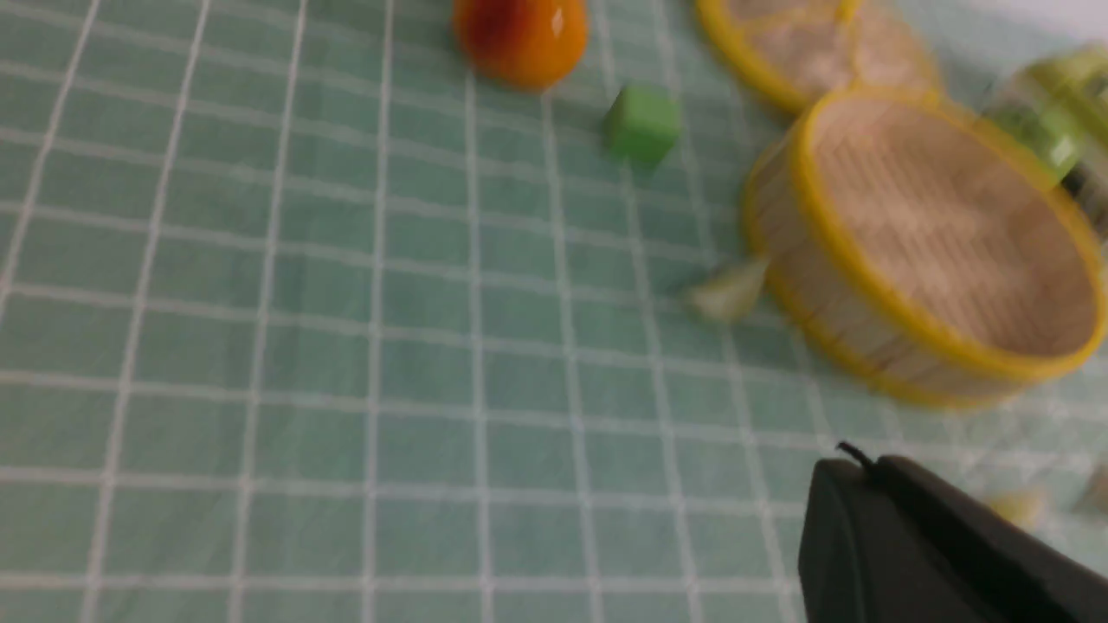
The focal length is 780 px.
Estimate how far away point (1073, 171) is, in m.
0.613
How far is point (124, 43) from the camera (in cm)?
40.5
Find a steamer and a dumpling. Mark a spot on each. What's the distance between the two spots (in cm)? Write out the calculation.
Steamer: at (831, 286), depth ≈ 43.4 cm
Dumpling: at (726, 291), depth ≈ 45.4 cm
Gap in the image plane ≈ 5.4 cm
Depth gap = 45.4 − 43.4 = 2.0 cm
Straight-line distance = √(gap in the image plane² + depth gap²) = √(5.4² + 2.0²) = 5.8 cm
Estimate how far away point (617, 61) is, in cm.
55.0
